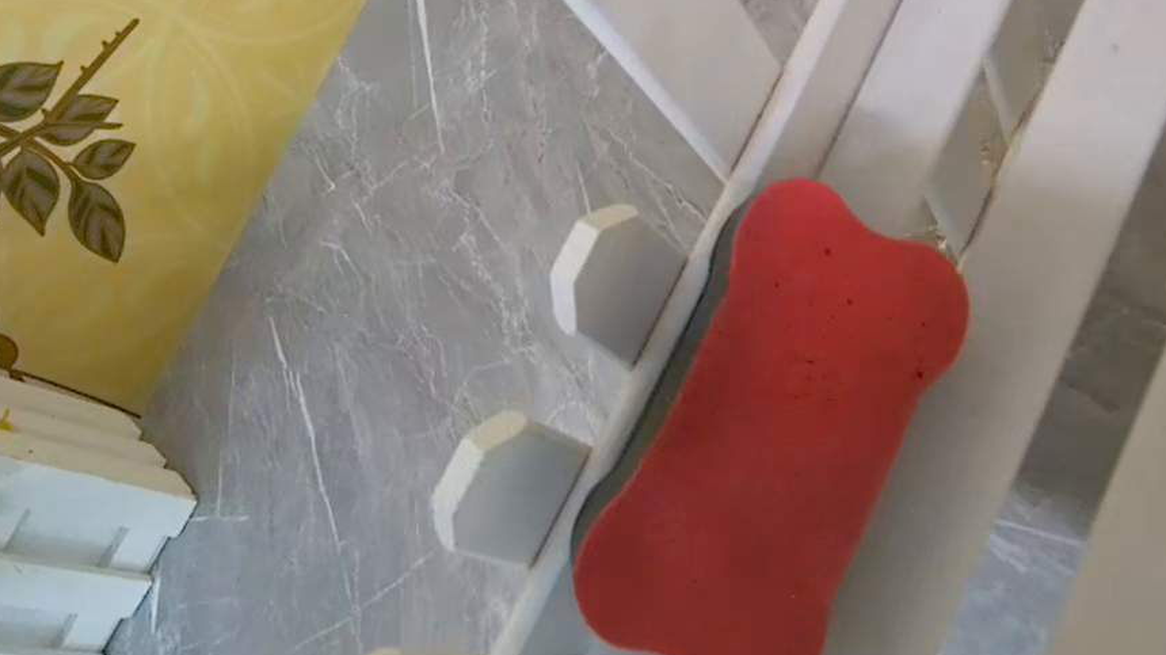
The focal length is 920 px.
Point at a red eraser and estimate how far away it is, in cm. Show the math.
Pixel: (712, 562)
Edges: (672, 399), (877, 497)
Size in pixels = √((877 - 672)² + (497 - 399)²) = 227 px
Physical size ≈ 3.3 cm
Distance = focal length · physical size / size in pixels = 920 · 3.3 / 227 = 13.4 cm
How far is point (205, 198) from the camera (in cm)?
52.6
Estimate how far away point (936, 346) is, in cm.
14.2
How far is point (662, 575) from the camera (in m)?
0.135
